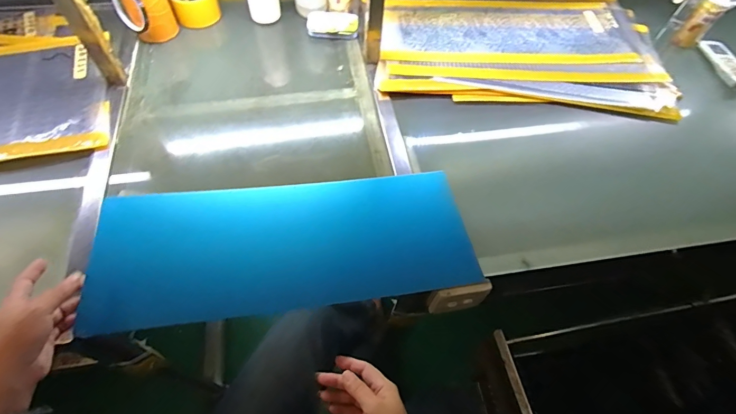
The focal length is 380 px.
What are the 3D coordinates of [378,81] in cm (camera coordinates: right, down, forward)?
(2.1, -25.5, 77.8)

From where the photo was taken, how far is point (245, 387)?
0.601 m

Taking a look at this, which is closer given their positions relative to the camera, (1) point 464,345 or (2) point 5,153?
(2) point 5,153

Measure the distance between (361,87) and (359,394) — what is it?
565 millimetres

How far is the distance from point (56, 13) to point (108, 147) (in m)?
0.360

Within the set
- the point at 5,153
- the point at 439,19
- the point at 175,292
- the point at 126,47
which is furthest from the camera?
the point at 439,19

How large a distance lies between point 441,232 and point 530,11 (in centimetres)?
66.8

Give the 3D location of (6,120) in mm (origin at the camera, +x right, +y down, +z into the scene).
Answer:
(-595, -142, 623)

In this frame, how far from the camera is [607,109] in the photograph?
78.0 centimetres

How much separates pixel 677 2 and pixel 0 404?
4.598 feet

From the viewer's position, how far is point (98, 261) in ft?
1.620

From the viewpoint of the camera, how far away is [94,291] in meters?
0.476

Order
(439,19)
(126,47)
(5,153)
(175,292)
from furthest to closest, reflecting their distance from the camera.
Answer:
(439,19)
(126,47)
(5,153)
(175,292)

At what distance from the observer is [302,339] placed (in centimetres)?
66.0

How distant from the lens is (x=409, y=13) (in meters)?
0.898

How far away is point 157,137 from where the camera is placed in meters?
0.674

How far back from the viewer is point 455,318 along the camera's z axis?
0.884 metres

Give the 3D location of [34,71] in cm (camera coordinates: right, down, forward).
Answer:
(-61.2, -24.9, 69.5)

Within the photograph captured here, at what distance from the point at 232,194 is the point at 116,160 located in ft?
0.725

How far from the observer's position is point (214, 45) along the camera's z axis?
872 mm

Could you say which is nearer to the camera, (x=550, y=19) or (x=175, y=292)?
(x=175, y=292)

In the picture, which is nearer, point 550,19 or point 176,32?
point 176,32

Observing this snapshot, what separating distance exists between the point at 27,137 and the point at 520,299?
3.084 ft
